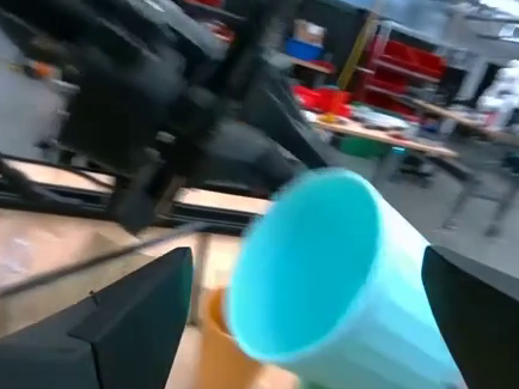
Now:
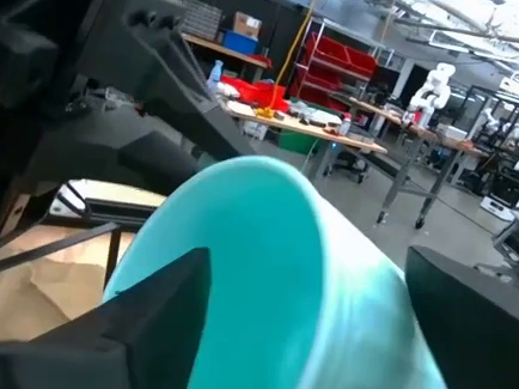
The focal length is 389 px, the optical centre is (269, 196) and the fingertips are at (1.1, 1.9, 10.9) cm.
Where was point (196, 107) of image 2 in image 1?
[298, 131]
